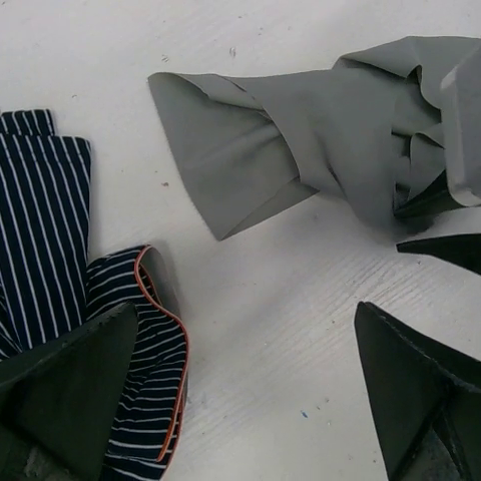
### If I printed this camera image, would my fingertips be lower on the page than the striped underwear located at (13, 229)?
Yep.

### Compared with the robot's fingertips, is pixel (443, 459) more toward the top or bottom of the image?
Bottom.

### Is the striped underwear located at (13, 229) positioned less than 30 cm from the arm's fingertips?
Yep.

